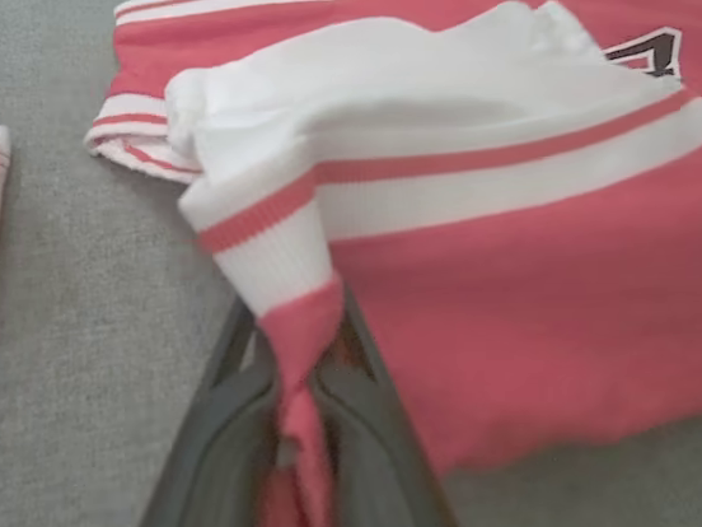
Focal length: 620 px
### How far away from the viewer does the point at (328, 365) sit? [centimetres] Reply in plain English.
The z-distance from the camera to the point at (328, 365) is 8.4 centimetres.

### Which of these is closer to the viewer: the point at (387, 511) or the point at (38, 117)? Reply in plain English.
Of the point at (387, 511) and the point at (38, 117), the shallower in depth is the point at (387, 511).

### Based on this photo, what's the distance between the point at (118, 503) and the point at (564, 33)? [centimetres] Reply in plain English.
The actual distance between the point at (118, 503) and the point at (564, 33) is close to 16.0 centimetres.

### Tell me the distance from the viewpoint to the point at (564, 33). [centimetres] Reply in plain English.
The picture puts the point at (564, 33) at a depth of 16.9 centimetres.

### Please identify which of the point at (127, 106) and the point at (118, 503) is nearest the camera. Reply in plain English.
Of the point at (127, 106) and the point at (118, 503), the camera is closer to the point at (118, 503).

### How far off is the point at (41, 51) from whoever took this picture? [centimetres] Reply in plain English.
The depth at the point at (41, 51) is 22.5 centimetres.

